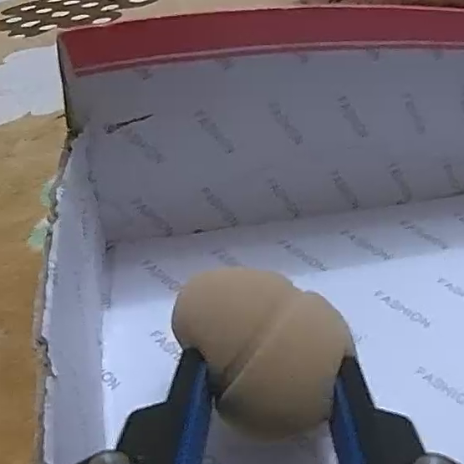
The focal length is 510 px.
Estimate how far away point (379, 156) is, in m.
0.20
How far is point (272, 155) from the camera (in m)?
0.19
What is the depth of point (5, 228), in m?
0.22
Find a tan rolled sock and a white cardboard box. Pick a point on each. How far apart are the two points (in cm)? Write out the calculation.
Tan rolled sock: pixel (261, 344), depth ≈ 11.0 cm
White cardboard box: pixel (351, 101), depth ≈ 18.5 cm
Offset across the image ≈ 8.2 cm
Depth offset = 18.5 − 11.0 = 7.5 cm
Total distance = √(offset across the image² + depth offset²) = √(8.2² + 7.5²) = 11.1 cm
